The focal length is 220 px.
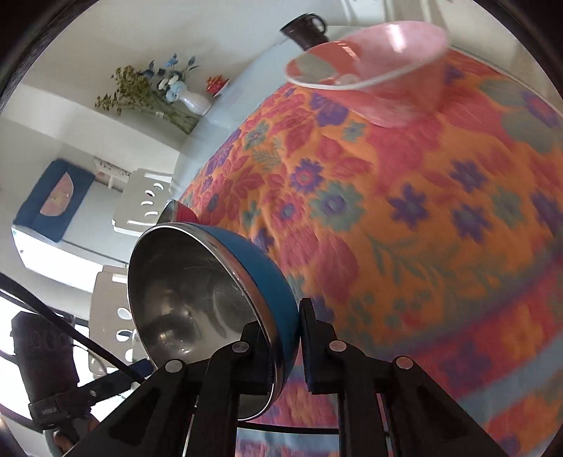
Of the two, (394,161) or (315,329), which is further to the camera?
(394,161)

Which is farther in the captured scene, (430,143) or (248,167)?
(248,167)

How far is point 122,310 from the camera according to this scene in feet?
1.57

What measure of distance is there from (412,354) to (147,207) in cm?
85.8

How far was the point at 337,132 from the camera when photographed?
0.582ft

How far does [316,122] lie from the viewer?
0.20 m

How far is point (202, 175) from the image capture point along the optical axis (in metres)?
0.40

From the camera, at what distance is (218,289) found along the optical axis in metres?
0.14

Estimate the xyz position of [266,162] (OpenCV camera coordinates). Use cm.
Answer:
(-2.0, -10.2, 24.4)

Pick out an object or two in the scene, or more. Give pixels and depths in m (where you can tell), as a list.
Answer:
- red-sided steel bowl [175,212]: 0.270 m
- blue-sided steel bowl [197,299]: 0.139 m
- flowered tablecloth [404,218]: 0.115 m
- dark mug [306,27]
- pink bowl [369,70]

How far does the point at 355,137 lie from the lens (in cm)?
16.0

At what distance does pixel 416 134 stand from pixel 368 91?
47 millimetres

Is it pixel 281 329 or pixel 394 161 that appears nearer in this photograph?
pixel 281 329

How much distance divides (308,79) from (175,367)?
201mm

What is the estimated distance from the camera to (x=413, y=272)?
0.10 meters

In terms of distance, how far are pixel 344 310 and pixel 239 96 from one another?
65.2 cm

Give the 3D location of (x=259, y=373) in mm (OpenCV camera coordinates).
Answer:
(-8, 43, 65)

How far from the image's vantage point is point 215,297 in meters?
0.14
